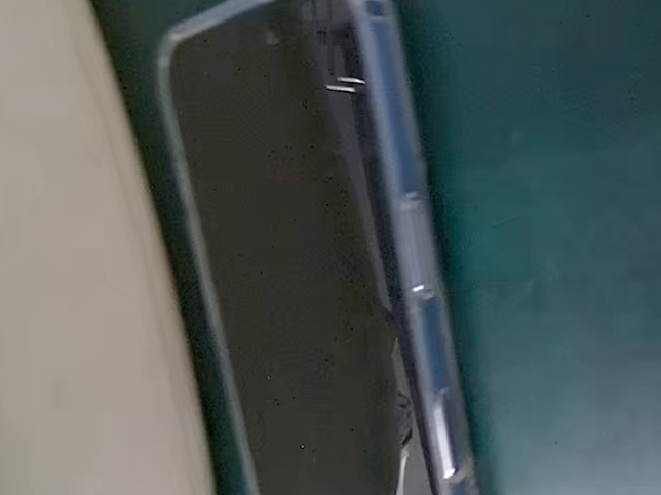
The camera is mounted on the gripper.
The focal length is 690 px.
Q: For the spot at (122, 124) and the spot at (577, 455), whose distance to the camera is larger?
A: The spot at (122, 124)
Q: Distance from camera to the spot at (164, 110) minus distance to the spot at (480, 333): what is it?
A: Around 7.1 cm
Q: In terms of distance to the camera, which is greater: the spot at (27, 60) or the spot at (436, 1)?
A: The spot at (27, 60)
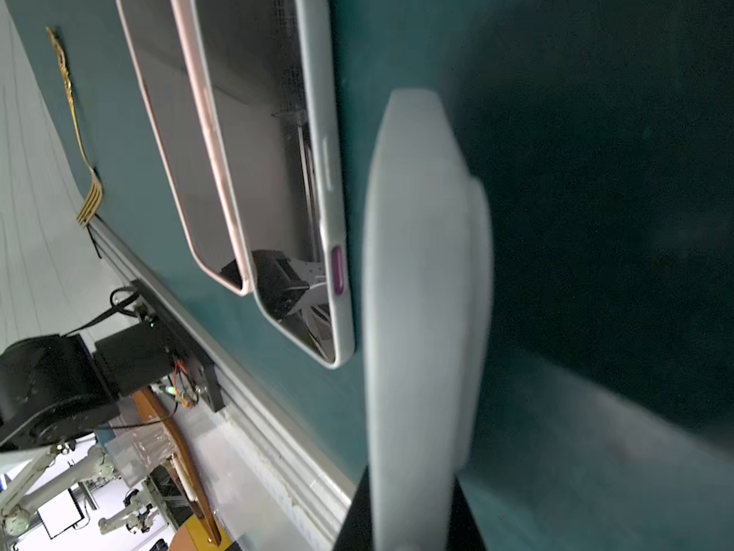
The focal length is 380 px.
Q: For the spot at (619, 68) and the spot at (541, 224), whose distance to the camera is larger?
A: The spot at (541, 224)
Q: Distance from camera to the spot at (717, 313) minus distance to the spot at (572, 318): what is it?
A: Around -2.3 cm
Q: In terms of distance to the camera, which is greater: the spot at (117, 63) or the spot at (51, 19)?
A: The spot at (51, 19)
